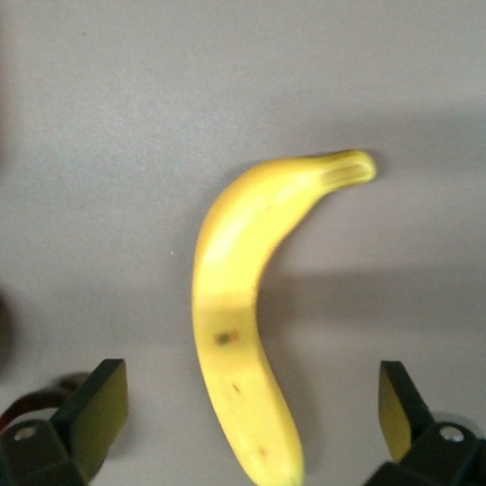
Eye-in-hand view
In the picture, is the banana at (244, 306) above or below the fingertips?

Above.

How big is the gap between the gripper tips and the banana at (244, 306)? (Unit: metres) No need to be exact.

Approx. 0.05m.

